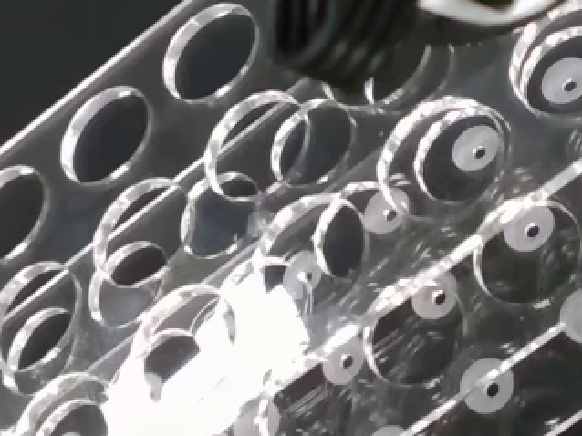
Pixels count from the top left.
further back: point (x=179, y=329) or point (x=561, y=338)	Point (x=179, y=329)
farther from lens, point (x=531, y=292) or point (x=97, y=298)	Point (x=97, y=298)
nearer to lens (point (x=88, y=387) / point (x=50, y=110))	Point (x=88, y=387)
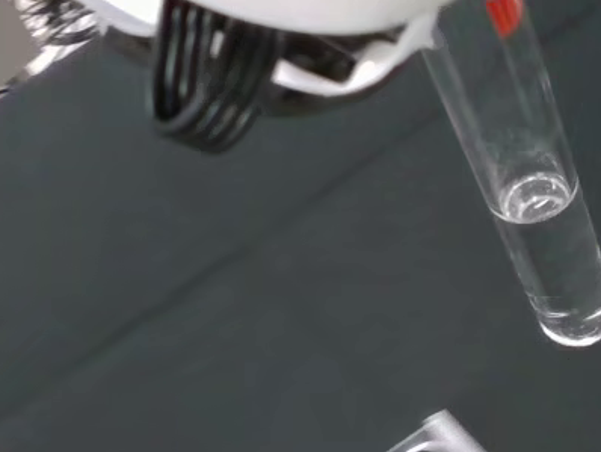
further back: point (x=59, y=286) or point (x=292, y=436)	Point (x=59, y=286)
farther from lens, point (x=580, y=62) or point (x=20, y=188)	Point (x=20, y=188)
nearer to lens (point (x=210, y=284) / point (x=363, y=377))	Point (x=363, y=377)
